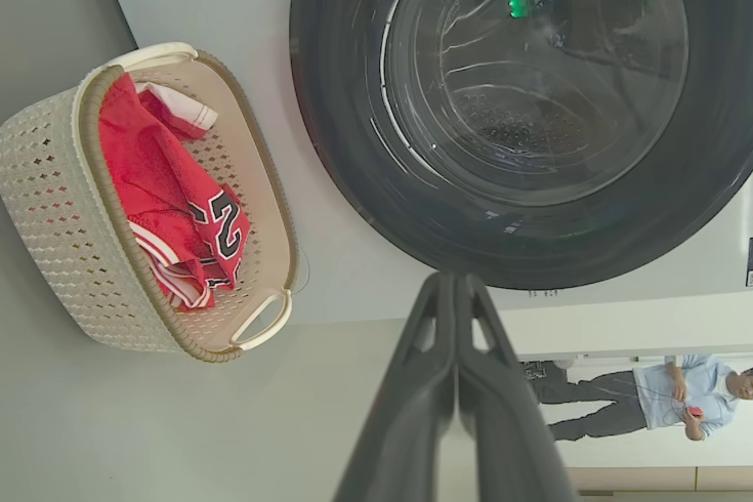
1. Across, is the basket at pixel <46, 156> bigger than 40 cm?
No
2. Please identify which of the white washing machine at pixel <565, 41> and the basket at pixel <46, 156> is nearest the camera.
The basket
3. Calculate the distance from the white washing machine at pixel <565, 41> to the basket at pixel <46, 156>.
50.9 cm
